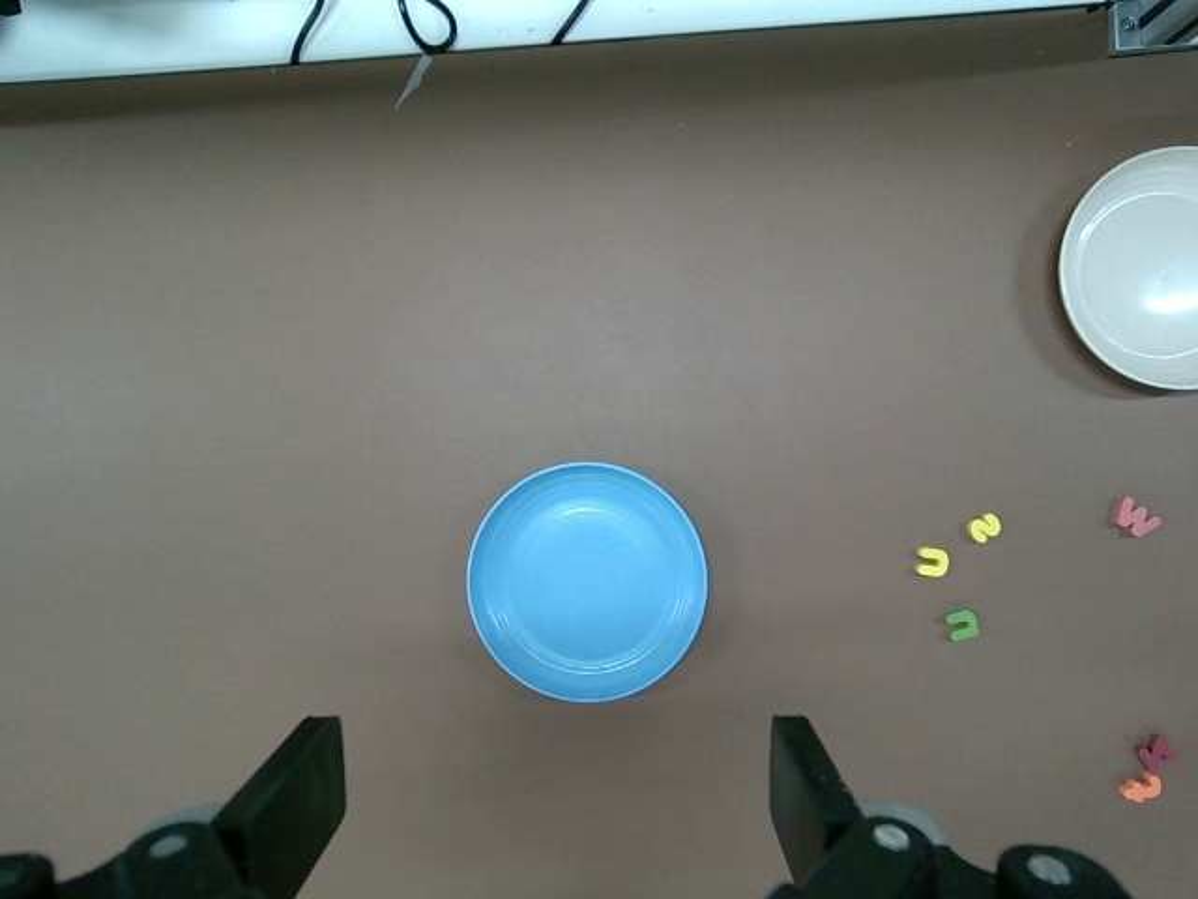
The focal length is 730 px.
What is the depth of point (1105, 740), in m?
0.605
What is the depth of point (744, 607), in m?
0.615
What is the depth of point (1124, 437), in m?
0.605
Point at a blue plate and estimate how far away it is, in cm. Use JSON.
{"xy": [588, 566], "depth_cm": 61.2}
